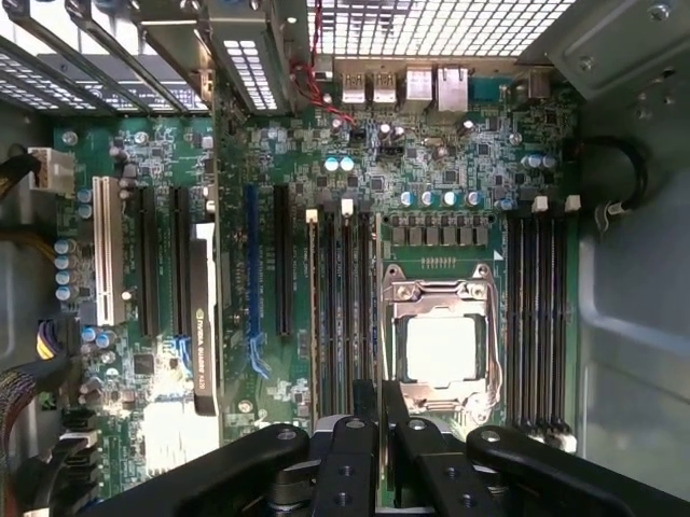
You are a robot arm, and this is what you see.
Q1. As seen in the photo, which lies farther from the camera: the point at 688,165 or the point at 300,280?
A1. point at 300,280

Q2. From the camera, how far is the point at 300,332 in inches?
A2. 10.3

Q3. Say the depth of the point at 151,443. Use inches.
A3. 10.1

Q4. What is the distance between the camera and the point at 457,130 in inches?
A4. 10.2

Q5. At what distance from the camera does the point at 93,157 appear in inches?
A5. 9.9

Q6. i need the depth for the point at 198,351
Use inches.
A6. 7.5

